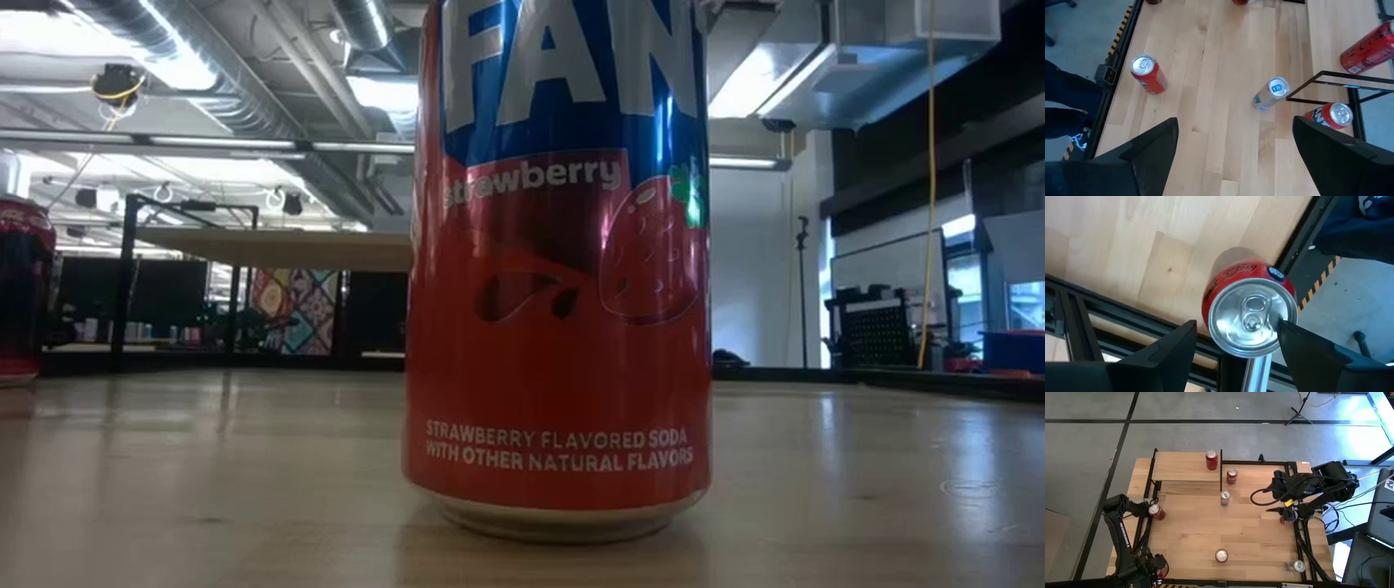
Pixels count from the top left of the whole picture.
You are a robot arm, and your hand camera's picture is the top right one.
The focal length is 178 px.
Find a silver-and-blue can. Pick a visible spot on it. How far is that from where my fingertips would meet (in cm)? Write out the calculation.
Where the fingertips would meet: at (1236, 128), depth ≈ 10.9 cm
Silver-and-blue can: at (1271, 93), depth ≈ 40.3 cm
Ahead = object depth - fingertip depth = 40.3 - 10.9 = 29.4 cm
Right of the fingertips ≈ 10.9 cm
Down from the fingertips ≈ -2.8 cm
Distance = sqrt(ahead^2 + right^2 + down^2) = sqrt(29.4^2 + 10.9^2 + (-2.8)^2) = 31.5 cm
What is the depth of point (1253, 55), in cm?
58.2
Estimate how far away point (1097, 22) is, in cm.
151.8
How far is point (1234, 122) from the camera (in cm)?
50.6
